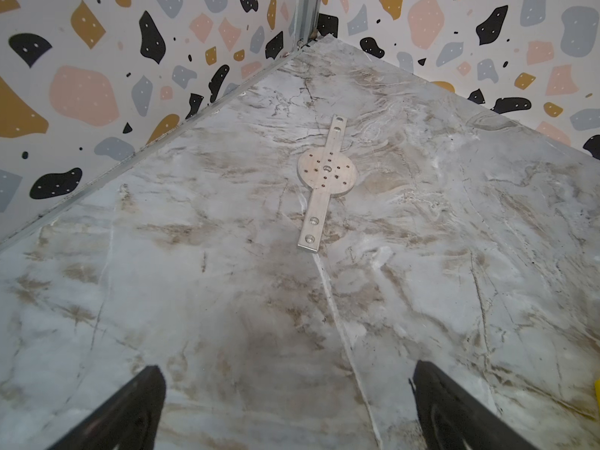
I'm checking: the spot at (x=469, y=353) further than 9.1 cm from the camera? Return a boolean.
true
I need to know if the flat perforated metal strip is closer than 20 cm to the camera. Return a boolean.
false
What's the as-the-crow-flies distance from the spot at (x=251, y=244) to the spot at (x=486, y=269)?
22.8 cm
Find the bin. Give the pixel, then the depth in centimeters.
not found
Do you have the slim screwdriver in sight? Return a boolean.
false
